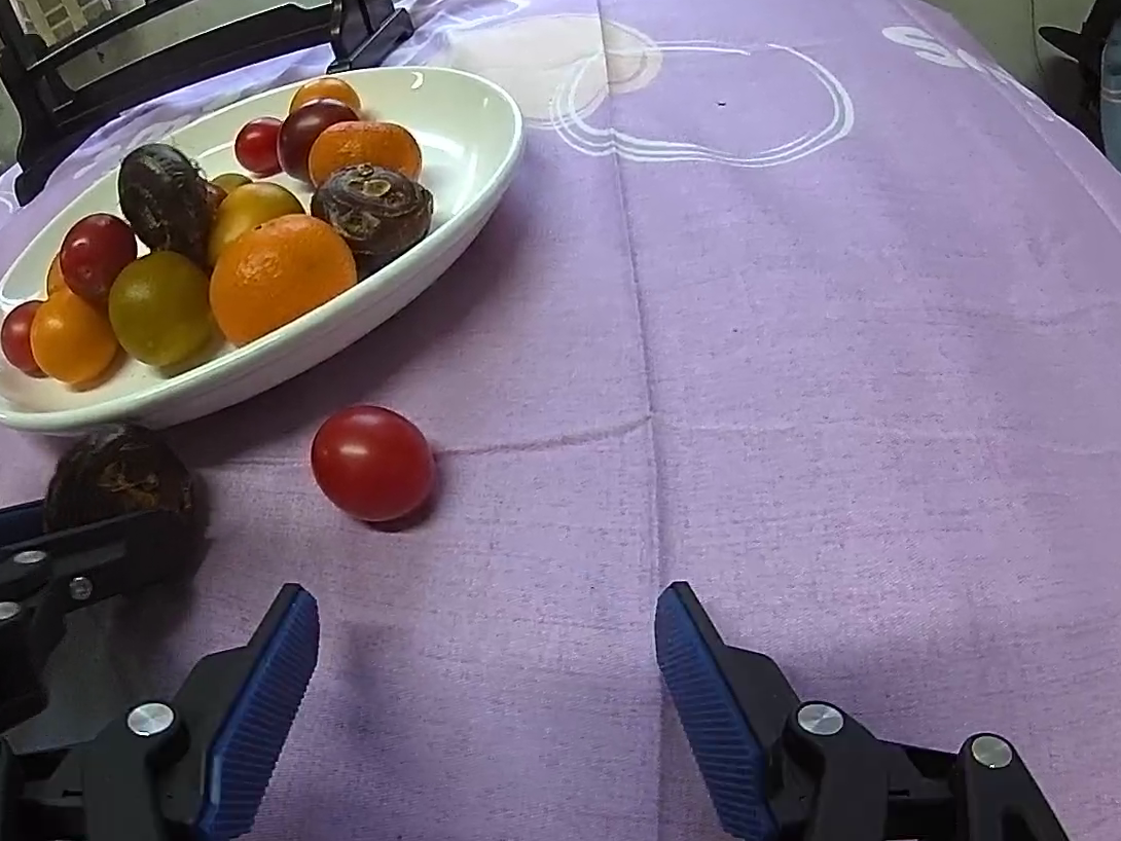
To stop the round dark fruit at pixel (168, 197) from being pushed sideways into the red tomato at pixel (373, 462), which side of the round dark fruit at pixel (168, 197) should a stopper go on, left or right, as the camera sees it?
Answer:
Right.
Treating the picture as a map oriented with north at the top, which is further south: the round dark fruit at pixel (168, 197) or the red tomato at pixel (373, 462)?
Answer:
The red tomato.
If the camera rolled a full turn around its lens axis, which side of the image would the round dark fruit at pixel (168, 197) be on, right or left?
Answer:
Left.
